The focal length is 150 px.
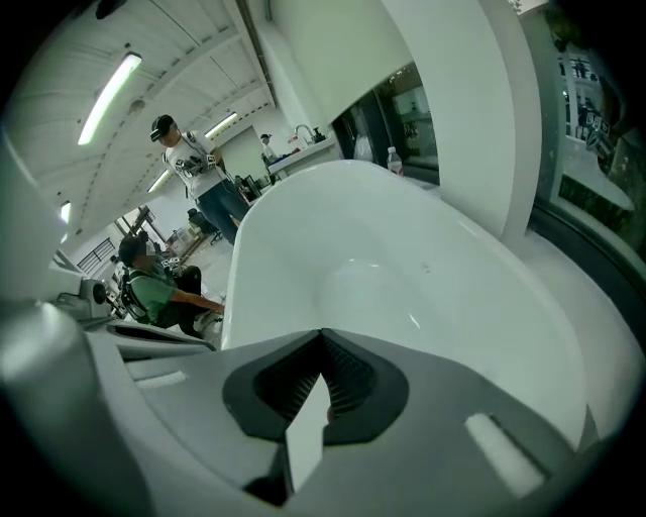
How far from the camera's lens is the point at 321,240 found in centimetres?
91.9

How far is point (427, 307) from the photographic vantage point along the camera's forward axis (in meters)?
0.48

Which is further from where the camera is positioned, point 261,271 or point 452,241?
point 261,271

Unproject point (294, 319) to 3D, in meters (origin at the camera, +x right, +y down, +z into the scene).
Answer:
(-0.109, 0.248, 0.564)

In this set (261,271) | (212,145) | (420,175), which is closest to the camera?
(261,271)

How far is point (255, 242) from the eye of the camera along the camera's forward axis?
666 millimetres

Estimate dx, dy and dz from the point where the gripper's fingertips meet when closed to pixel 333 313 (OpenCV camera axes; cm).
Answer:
(6.6, 23.9, 63.8)

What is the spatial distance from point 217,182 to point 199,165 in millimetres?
210

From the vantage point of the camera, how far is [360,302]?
71.8cm

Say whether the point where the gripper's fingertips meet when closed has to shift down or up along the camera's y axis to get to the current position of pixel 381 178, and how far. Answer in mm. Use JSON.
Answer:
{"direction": "up", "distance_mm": 375}

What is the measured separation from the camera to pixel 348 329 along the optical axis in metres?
0.65

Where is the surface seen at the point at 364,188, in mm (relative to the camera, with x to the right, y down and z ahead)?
(205, -325, 676)

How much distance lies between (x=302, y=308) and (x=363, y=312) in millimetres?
287

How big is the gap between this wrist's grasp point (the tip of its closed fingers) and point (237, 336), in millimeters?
317

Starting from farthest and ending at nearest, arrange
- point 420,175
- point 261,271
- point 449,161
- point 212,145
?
point 212,145
point 420,175
point 261,271
point 449,161

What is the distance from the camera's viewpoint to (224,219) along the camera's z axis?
1281 millimetres

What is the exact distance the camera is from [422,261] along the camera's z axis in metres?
0.47

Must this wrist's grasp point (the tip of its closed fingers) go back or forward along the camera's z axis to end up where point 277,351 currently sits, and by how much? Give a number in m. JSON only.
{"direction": "back", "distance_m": 0.032}

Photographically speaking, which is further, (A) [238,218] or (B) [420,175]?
(A) [238,218]

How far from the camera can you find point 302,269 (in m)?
0.87

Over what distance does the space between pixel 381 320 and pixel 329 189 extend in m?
0.72

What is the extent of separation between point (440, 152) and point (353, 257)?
0.69 m

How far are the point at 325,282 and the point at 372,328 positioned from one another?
399mm

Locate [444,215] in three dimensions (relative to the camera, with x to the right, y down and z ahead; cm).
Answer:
(30.5, -10.1, 31.1)

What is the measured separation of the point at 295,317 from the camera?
580mm

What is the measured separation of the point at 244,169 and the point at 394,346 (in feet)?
19.85

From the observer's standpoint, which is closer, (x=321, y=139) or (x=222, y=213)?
(x=321, y=139)
